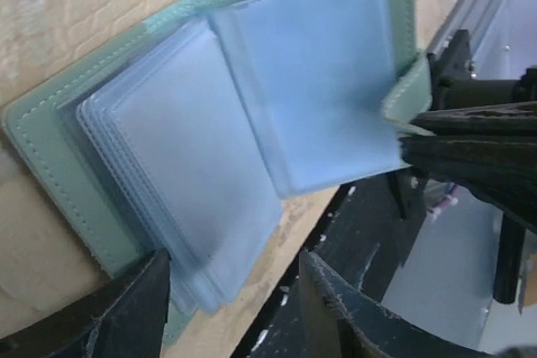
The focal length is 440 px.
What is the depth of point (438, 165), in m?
0.14
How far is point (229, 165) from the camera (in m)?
0.17
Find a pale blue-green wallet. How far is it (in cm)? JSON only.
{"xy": [270, 90], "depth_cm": 16.7}
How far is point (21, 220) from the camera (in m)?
0.12
